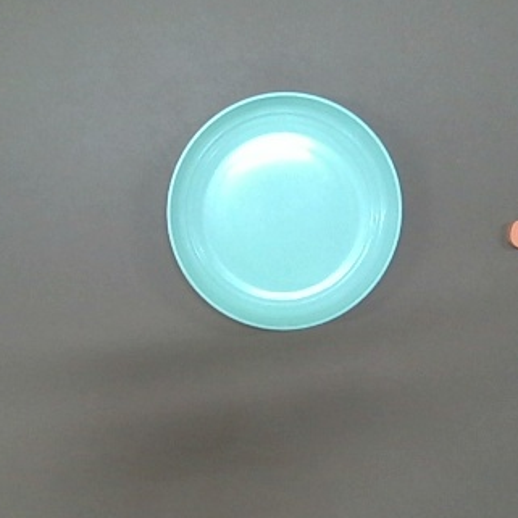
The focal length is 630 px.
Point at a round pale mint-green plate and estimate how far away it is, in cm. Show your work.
Pixel: (284, 194)
Edge pixels: (201, 294), (367, 128)
Size in the image = sqrt((367 - 201)**2 + (294 - 128)**2) = 235 px
Real size ~ 19.6 cm
Depth = focal length * real size / size in the image = 630 * 19.6 / 235 = 52.5 cm
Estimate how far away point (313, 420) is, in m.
0.581
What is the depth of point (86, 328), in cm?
56.2
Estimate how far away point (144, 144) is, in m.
0.536
